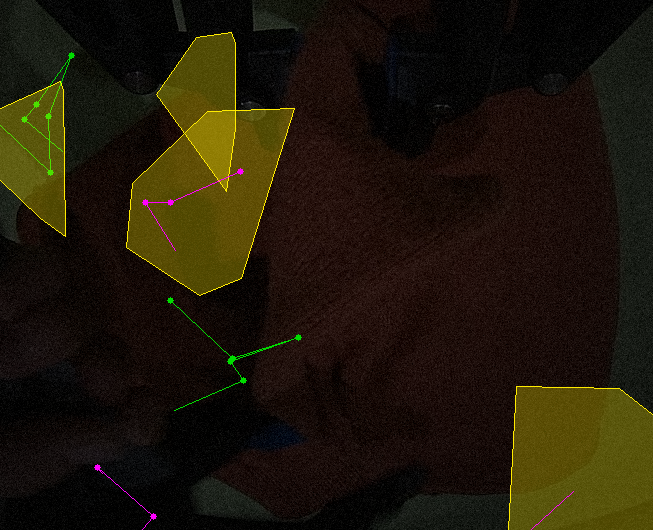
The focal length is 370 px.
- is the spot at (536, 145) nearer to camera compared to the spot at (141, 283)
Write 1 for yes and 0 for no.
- 1
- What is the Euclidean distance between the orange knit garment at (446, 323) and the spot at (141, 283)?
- About 14.0 centimeters
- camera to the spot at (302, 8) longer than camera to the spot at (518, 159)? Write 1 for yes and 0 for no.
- 1
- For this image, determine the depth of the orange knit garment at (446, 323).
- About 14.1 centimeters
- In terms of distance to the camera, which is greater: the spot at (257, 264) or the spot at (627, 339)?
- The spot at (627, 339)
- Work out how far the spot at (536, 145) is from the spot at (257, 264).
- About 11.6 centimeters
